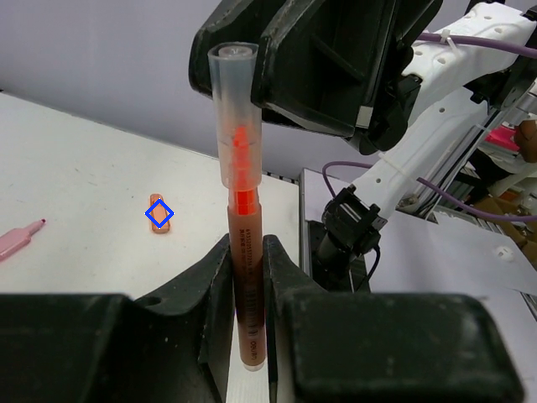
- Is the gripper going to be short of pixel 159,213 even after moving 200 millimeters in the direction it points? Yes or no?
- Yes.
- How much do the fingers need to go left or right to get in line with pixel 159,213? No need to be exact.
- 161 millimeters left.
